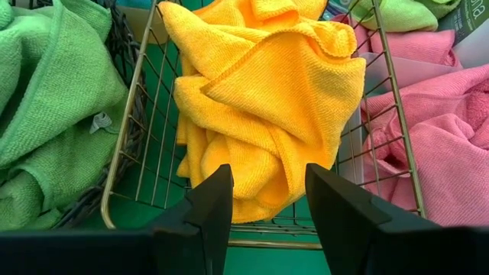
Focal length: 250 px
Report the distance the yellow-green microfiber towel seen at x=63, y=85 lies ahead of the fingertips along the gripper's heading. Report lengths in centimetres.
9.2
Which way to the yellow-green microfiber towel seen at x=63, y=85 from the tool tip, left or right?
left
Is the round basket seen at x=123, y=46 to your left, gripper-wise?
Yep.
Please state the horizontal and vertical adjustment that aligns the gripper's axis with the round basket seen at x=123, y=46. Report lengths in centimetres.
13.3 left, 5.4 up
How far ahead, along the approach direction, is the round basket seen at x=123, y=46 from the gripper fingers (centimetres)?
17.2
